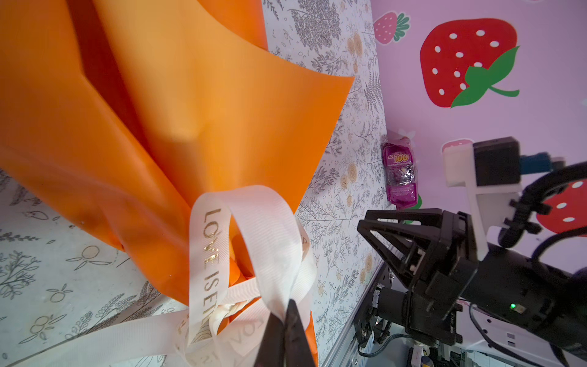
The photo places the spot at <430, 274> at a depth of 19.3 centimetres.
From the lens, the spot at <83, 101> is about 6.5 centimetres away.
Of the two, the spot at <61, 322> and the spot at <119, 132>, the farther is the spot at <61, 322>.
